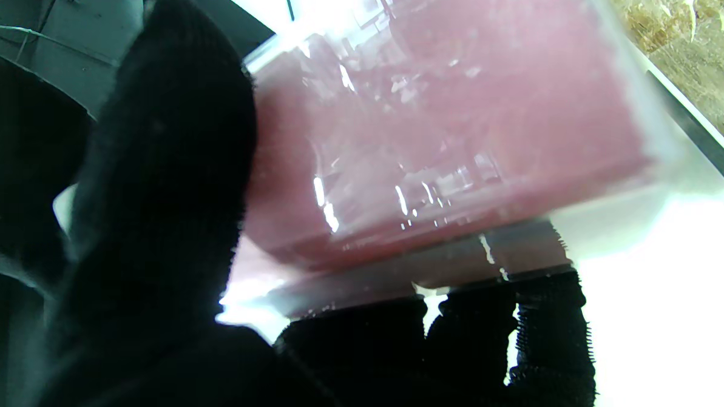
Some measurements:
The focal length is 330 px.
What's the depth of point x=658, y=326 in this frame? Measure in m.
approx. 0.425m
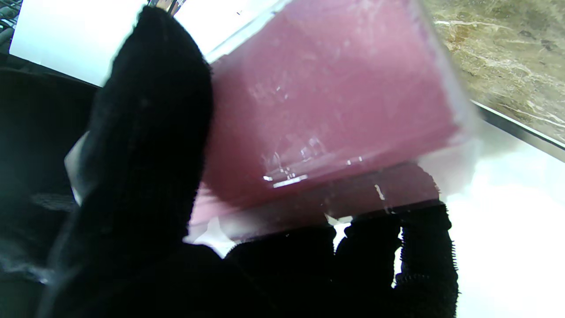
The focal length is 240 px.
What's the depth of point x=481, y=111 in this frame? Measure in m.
approx. 0.447m
